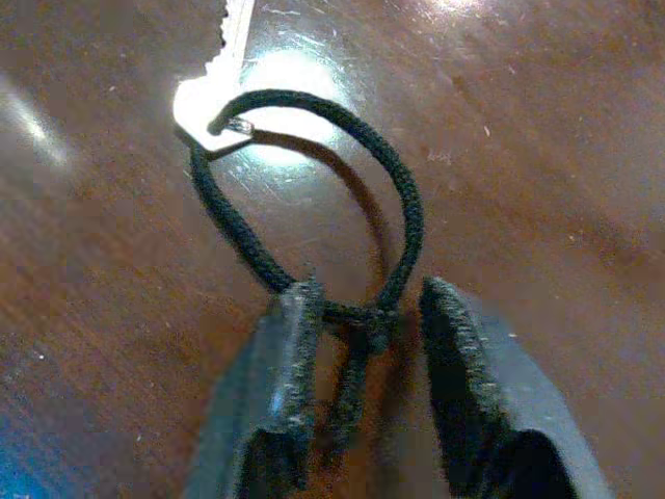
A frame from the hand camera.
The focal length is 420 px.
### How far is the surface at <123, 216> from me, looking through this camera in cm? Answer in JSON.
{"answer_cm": 11.2}

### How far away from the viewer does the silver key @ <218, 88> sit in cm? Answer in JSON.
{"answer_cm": 12.4}

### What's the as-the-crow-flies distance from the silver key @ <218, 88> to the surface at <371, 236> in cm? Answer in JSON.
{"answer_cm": 6.3}

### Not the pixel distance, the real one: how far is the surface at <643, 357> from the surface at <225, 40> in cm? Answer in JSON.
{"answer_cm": 16.0}

